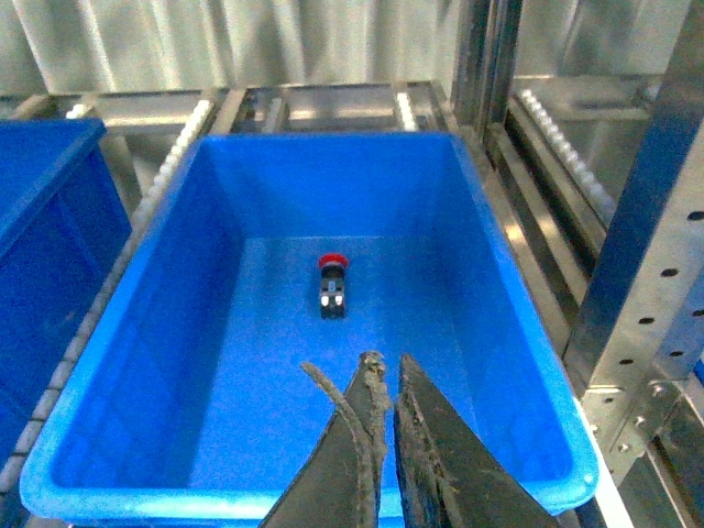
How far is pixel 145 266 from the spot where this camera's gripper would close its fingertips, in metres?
0.361

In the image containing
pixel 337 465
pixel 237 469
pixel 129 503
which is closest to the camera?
pixel 337 465

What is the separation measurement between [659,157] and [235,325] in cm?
46.5

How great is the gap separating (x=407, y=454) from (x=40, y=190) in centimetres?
51.5

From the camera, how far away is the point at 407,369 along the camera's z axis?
91mm

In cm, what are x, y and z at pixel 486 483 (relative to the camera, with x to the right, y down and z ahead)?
(1.9, 3.1, 6.3)

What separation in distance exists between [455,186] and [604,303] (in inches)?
9.15

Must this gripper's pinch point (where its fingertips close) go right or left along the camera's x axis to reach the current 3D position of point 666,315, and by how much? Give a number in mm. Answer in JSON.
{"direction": "right", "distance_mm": 248}

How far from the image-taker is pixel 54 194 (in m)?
0.480

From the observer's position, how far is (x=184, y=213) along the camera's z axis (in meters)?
0.505

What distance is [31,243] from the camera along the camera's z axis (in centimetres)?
44.2

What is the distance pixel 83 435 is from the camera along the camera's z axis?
0.293m

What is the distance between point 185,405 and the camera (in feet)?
1.518

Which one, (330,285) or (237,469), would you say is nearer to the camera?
(237,469)

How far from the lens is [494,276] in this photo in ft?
1.280

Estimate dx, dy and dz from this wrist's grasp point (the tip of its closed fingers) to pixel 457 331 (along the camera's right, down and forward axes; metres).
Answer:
(0.112, 0.049, 0.402)

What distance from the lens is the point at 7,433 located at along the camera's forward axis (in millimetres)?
382

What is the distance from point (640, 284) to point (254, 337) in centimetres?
40.6

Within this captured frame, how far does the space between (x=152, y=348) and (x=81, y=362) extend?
0.089m

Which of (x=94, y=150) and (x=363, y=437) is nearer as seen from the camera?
(x=363, y=437)

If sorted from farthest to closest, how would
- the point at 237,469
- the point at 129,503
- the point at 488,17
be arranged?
1. the point at 488,17
2. the point at 237,469
3. the point at 129,503

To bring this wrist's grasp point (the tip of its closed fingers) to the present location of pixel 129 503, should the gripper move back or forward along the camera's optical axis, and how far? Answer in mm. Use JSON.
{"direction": "forward", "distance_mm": 147}

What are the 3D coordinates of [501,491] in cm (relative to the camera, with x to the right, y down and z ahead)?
(2.1, 3.1, 6.2)

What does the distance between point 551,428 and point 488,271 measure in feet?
0.516

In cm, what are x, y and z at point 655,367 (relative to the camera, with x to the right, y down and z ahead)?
(27.7, 9.0, 39.8)

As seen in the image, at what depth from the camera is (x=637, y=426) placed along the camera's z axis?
451 mm

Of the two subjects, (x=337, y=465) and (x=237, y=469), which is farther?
(x=237, y=469)
